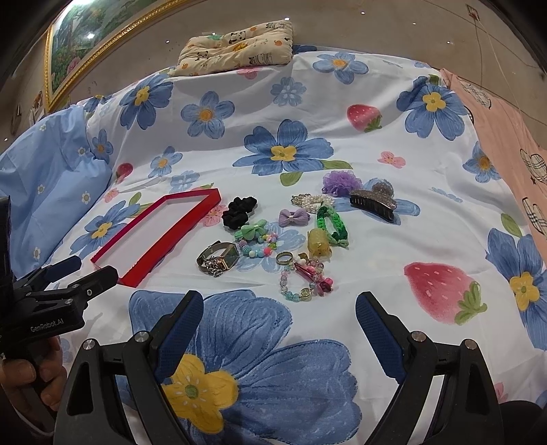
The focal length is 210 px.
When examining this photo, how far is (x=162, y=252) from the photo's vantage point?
0.322m

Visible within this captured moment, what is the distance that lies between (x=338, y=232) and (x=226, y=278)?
0.170m

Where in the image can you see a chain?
(218, 261)

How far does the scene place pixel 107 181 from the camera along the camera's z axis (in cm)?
67.8

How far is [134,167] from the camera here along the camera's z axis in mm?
683

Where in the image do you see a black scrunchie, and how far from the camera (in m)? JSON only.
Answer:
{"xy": [238, 212], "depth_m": 0.364}

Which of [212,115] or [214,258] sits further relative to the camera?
[212,115]

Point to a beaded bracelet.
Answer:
[301,280]

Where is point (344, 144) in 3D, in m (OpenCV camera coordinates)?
(0.197, -0.268, 0.562)

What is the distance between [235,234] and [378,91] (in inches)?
24.71

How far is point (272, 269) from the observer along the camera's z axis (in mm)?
273

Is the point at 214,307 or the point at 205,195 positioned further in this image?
the point at 205,195

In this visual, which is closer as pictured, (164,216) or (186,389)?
(186,389)

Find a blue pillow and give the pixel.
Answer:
[51, 178]

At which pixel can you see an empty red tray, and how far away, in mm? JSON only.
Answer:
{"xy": [191, 212], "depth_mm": 385}

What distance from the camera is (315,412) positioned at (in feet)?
0.396

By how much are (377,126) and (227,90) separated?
0.491 metres

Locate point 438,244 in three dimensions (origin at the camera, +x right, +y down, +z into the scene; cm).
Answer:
(23.8, 1.5, 24.5)

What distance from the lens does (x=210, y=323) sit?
0.185 meters

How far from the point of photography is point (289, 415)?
12.2cm

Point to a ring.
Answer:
[284,257]

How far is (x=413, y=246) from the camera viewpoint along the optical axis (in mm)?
254

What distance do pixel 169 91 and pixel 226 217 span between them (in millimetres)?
571
